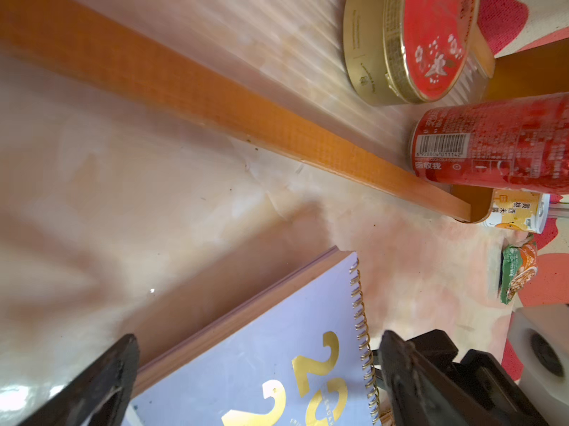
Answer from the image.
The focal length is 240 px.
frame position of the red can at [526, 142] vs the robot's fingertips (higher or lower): higher
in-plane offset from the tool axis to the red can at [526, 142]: right 7.2 in, up 2.1 in
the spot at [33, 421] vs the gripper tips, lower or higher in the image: lower
